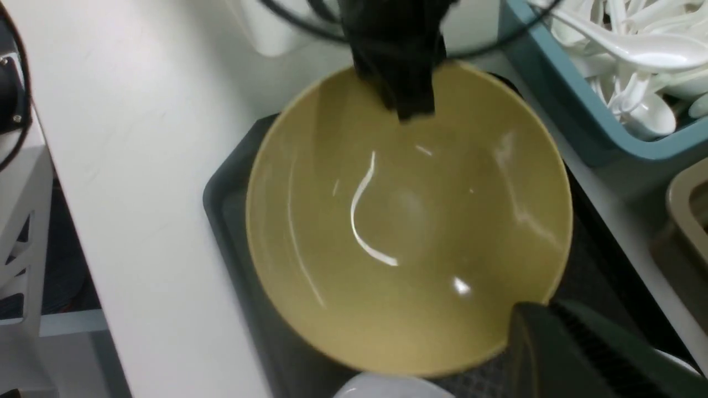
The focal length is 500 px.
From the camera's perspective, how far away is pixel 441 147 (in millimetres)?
353

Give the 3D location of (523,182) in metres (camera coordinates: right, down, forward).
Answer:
(0.104, -0.017, 0.327)

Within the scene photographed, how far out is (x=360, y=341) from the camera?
314 mm

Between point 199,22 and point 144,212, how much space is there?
20.1cm

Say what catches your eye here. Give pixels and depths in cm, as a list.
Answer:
- bowl (409, 220): 36.3 cm

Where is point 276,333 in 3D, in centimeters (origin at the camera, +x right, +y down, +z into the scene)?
(-6.8, 9.7, 39.1)

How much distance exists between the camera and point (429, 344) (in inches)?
12.47

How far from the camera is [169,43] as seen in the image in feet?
1.592

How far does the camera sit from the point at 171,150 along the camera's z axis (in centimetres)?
44.5

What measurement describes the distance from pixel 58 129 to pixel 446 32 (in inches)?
14.69

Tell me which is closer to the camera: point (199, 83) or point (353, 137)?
point (353, 137)

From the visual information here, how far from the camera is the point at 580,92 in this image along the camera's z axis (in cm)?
37.6

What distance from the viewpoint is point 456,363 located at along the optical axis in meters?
0.296

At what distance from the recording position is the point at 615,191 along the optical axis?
1.469 feet

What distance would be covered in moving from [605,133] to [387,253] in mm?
181

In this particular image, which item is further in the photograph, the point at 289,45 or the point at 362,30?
the point at 289,45

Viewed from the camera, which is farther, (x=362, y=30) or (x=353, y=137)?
(x=353, y=137)

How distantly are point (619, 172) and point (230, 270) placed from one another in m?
0.351
